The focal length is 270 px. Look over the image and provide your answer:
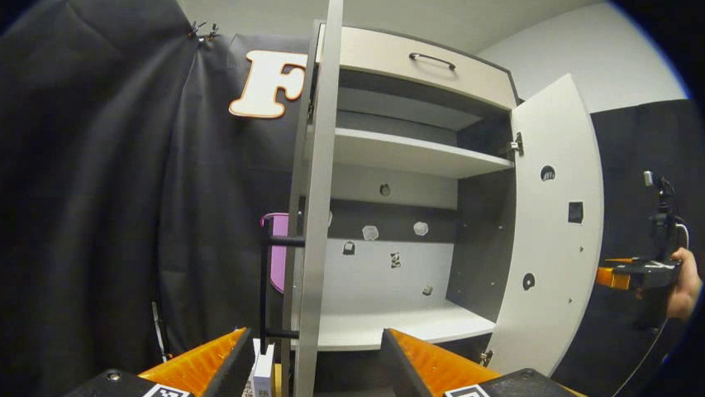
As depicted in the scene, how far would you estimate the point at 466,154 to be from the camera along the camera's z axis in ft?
1.753

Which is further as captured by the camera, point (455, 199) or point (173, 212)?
point (455, 199)

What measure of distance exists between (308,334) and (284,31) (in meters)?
1.147

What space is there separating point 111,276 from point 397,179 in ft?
2.689

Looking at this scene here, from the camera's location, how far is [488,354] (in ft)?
1.547

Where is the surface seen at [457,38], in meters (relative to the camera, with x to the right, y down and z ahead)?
(1.064, -1.755, 1.961)

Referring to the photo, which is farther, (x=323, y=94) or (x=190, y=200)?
(x=190, y=200)

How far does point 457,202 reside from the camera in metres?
0.795

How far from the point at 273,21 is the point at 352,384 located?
1.472m

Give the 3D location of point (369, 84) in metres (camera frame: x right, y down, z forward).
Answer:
(0.044, -0.282, 0.529)

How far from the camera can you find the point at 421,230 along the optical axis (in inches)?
30.06

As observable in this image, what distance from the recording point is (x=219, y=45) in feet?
2.405

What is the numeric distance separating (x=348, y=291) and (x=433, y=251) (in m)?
0.291

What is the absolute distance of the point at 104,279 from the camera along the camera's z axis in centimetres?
36.6

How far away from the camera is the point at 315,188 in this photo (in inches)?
7.06

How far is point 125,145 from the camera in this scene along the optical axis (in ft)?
1.463

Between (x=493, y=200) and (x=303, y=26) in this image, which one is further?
(x=303, y=26)

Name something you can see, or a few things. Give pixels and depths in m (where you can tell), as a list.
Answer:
- long black bar handle [265,279]
- grey cabinet [403,188]: 0.767 m
- small white box [264,395]: 0.367 m
